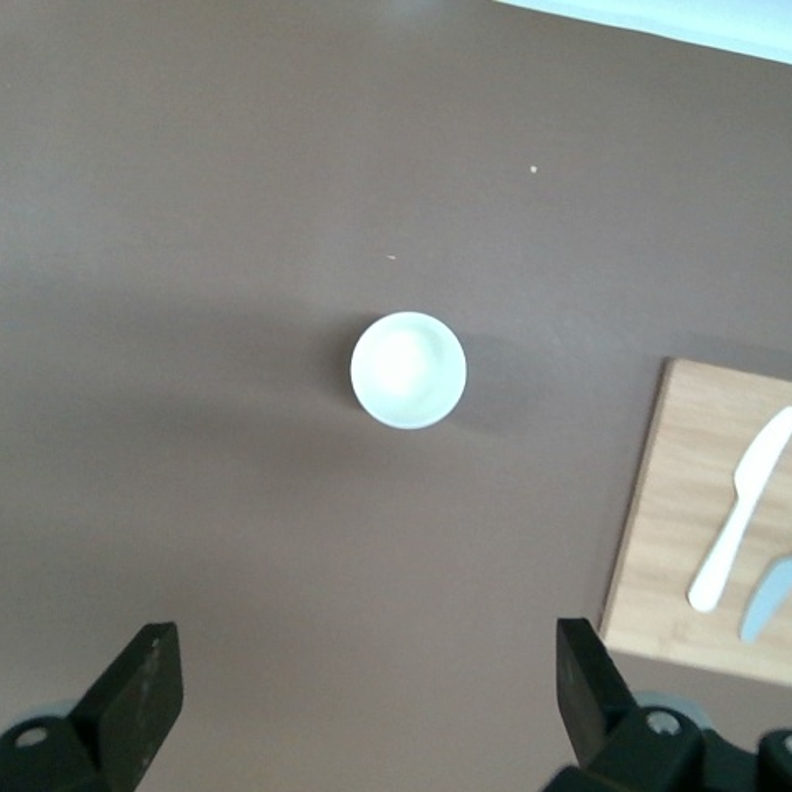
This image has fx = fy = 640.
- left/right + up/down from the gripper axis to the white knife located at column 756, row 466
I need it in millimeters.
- right: 283mm; down: 31mm
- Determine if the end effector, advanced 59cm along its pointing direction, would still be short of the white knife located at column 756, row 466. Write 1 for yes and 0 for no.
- 0
